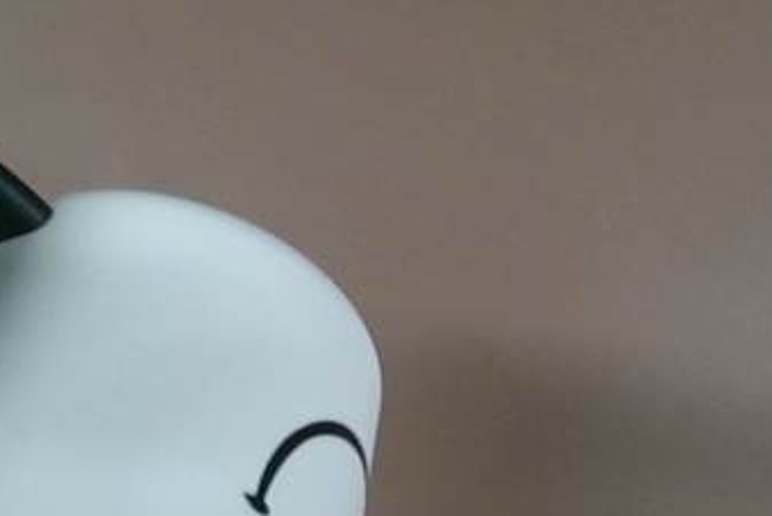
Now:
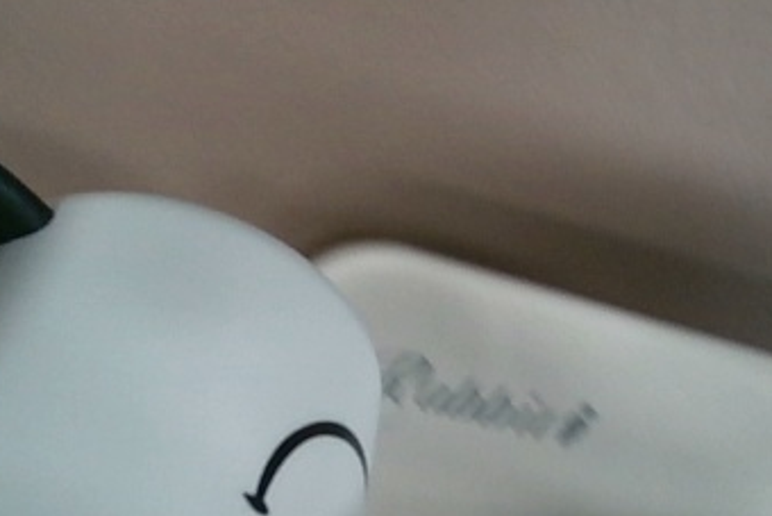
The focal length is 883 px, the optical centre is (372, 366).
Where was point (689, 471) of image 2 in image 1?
out of view
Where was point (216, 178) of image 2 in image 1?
out of view
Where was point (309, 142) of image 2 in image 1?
out of view
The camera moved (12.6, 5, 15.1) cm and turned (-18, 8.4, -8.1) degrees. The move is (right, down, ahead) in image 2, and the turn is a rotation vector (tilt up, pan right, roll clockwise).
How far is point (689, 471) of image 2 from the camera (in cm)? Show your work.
Same point in image 1: out of view, so can't triangulate
Estimated depth ~ 31.6 cm
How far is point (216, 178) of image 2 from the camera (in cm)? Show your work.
Same point in image 1: out of view, so can't triangulate
Estimated depth ~ 26.7 cm
